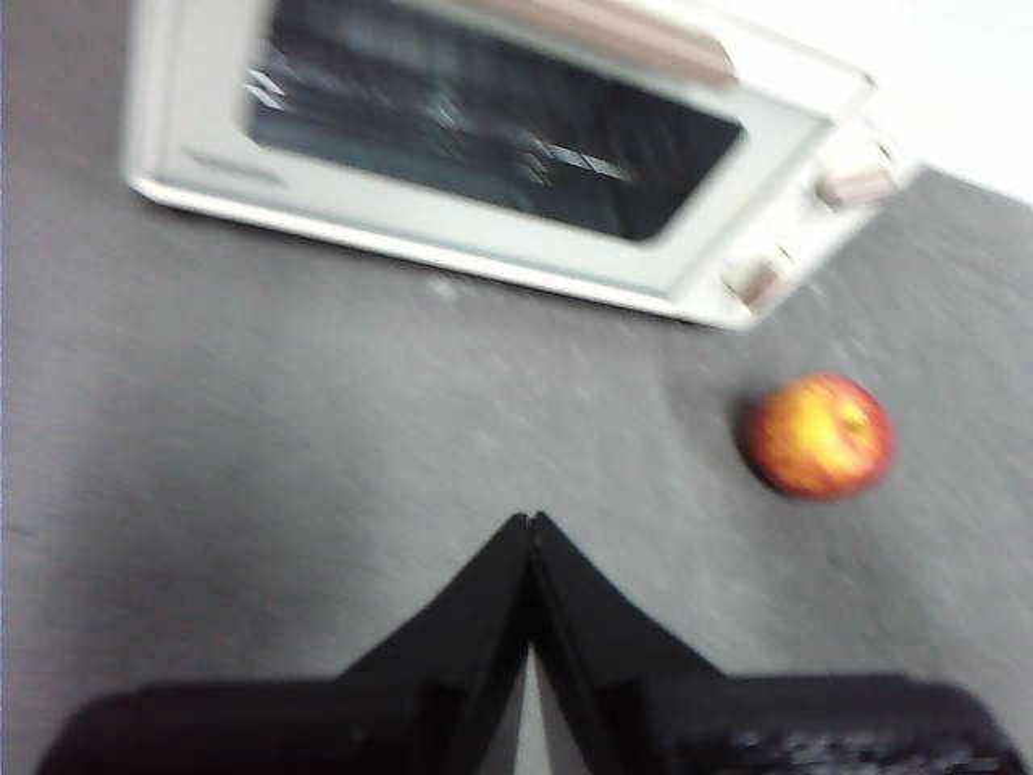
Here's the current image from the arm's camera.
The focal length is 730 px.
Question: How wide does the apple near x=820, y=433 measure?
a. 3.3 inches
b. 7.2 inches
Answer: a. 3.3 inches

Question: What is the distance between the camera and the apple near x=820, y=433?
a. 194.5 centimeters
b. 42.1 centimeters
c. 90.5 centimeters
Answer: b. 42.1 centimeters

